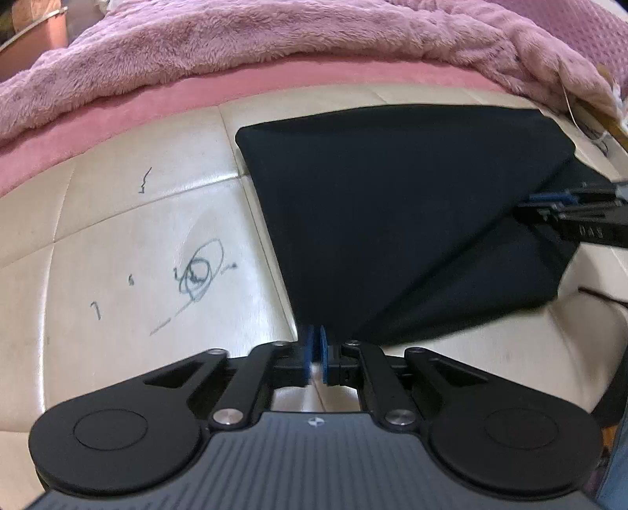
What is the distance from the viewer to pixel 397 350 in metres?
0.177

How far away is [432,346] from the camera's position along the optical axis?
0.179m

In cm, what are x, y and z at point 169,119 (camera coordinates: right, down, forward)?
(-18.2, -17.4, 30.2)

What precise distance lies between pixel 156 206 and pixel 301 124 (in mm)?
154

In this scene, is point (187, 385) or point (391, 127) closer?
point (187, 385)

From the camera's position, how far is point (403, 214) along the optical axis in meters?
0.211

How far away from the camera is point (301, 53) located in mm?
368

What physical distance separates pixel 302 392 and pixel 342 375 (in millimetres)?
64

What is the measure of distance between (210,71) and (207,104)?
0.075 meters

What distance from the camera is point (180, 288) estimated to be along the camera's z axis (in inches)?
7.45

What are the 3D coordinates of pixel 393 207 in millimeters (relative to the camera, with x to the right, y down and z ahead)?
(59, -39, 214)

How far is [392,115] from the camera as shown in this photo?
0.887ft

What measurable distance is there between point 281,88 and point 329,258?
0.919 ft

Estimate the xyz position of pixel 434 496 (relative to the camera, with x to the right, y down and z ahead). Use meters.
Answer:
(0.021, 0.041, 0.035)

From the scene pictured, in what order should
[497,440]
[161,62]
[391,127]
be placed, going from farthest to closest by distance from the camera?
[161,62] > [391,127] > [497,440]

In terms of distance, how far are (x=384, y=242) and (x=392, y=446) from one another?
0.162 m

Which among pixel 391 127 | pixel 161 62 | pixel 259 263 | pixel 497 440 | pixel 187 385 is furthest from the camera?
pixel 161 62

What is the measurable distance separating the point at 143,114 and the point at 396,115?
324 mm

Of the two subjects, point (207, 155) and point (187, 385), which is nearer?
point (187, 385)

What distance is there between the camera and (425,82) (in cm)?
39.2

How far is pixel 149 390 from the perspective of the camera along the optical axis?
0.062 metres

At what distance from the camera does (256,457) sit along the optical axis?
0.046 m

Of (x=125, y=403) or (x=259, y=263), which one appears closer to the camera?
(x=125, y=403)
